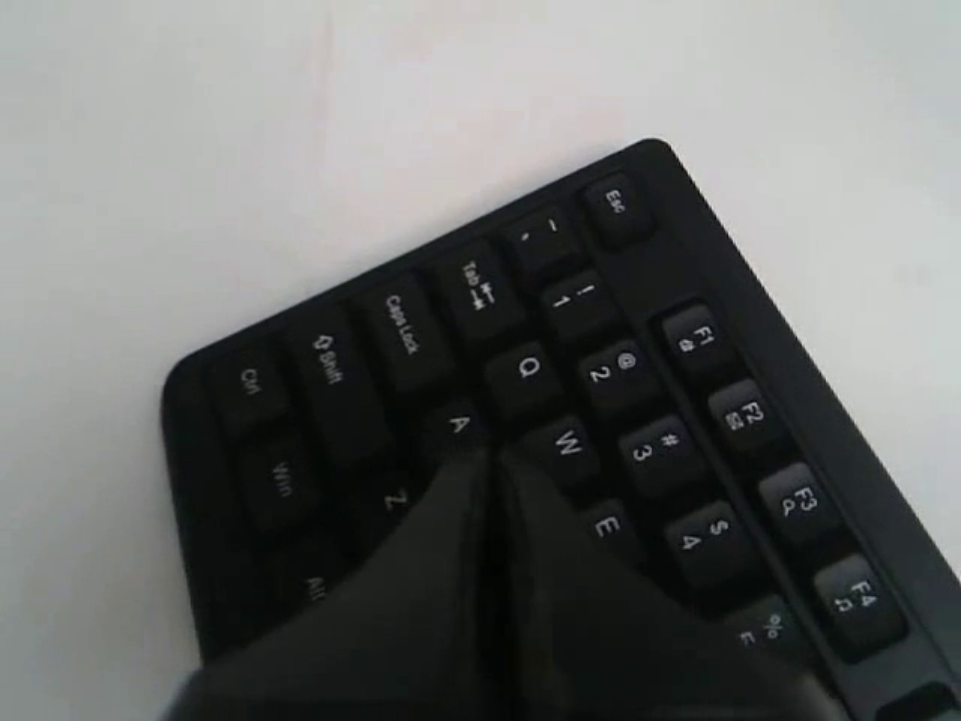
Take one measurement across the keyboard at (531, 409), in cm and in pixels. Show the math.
Physical size ≈ 15.6 cm
Opposite edges: (169, 378), (862, 438)
Apparent size = √((862 - 169)² + (438 - 378)²) = 696 px
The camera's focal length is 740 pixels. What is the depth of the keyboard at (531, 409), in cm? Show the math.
Distance from the camera = focal length × physical size / apparent size = 740 × 15.6 / 696 = 16.6 cm
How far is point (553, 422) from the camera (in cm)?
15.9
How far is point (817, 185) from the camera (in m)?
0.197
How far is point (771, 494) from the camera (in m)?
0.147
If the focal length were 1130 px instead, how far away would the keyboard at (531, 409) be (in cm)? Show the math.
Distance from the camera = focal length × physical size / apparent size = 1130 × 15.6 / 696 = 25.3 cm
